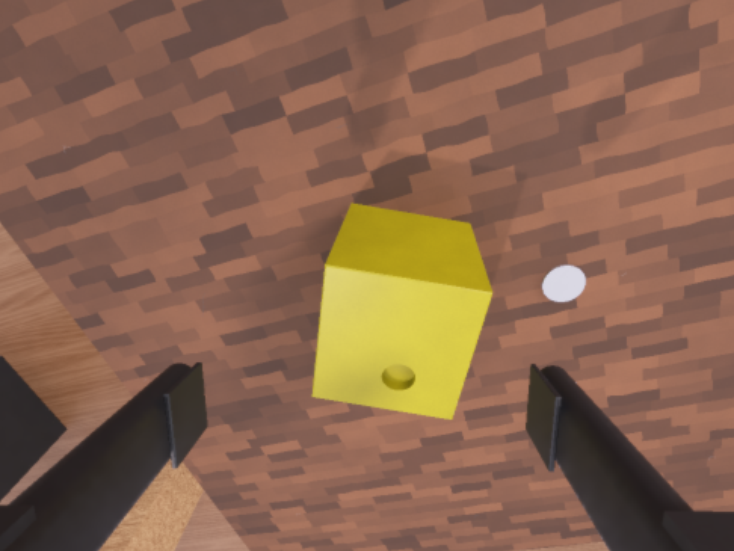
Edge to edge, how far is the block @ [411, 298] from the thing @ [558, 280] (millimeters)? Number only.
44
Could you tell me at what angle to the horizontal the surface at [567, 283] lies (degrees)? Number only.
0
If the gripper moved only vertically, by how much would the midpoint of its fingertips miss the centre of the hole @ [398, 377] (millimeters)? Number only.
39
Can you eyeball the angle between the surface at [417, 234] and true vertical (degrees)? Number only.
0
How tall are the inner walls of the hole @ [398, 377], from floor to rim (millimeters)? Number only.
5
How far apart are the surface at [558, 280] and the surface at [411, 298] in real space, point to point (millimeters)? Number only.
104
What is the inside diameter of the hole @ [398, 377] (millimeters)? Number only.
14
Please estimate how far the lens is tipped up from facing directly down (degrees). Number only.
29
